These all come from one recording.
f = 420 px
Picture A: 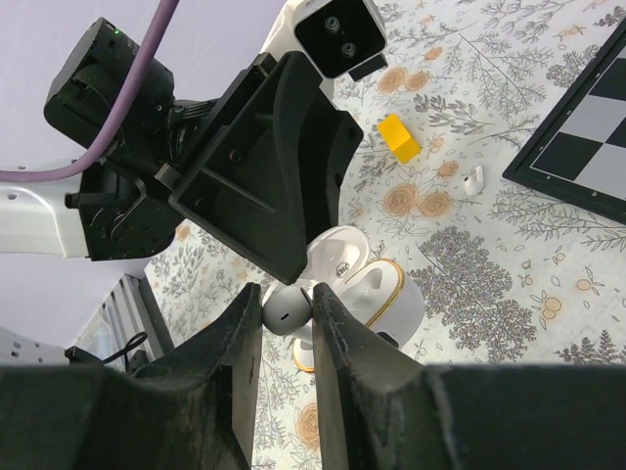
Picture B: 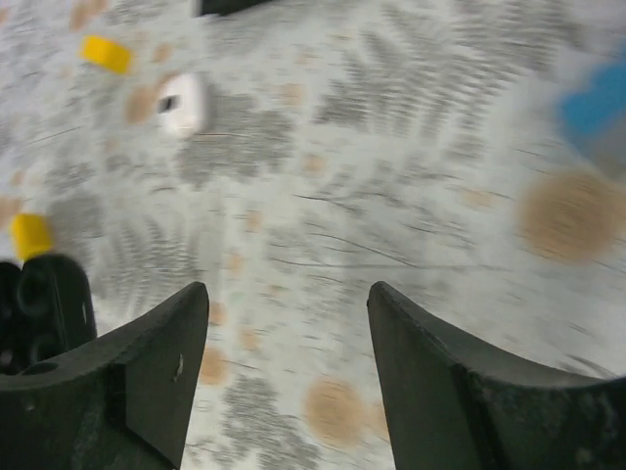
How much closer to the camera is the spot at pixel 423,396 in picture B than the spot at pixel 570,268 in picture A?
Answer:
22.8 cm
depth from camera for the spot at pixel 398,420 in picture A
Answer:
4.2 cm
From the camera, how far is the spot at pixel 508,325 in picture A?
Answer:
32.8 cm
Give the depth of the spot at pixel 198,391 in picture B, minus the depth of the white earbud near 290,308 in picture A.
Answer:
17.9 cm
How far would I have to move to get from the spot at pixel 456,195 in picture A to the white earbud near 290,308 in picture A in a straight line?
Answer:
30.8 cm
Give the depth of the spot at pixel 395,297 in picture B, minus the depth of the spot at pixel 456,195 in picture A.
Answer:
-28.2 cm
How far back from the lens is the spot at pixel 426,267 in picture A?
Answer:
39.3 cm
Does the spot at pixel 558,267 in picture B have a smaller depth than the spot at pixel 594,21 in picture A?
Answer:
yes
